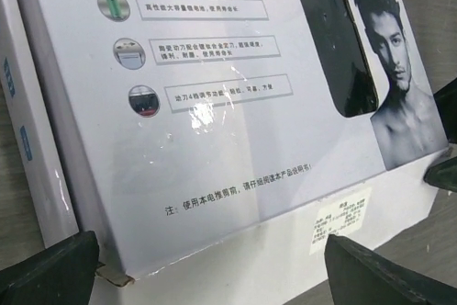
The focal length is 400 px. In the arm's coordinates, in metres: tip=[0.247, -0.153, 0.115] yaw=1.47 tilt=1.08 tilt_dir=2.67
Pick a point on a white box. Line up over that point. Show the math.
White box: pixel (210, 151)
Spot straight below the gripper: (194, 239)
Offset right in the picture ≈ 0.010 m
Offset up in the picture ≈ 0.037 m
Picture right, in the arm's axes = (cos(yaw), sin(yaw)) = (cos(1.47), sin(1.47)) = (0.101, 0.995)
Picture up, in the arm's axes = (-sin(yaw), cos(yaw)) = (-0.995, 0.101)
Move = offset right * picture right + offset up * picture up = 0.010 * (0.101, 0.995) + 0.037 * (-0.995, 0.101) = (-0.036, 0.014) m
New position = tip + move = (0.247, -0.153) + (-0.036, 0.014) = (0.211, -0.139) m
Distance to move = sqrt((-0.036)^2 + 0.014^2) = 0.039 m
Already lined up (within 0.02 m)? 0.039 >= 0.02, so no
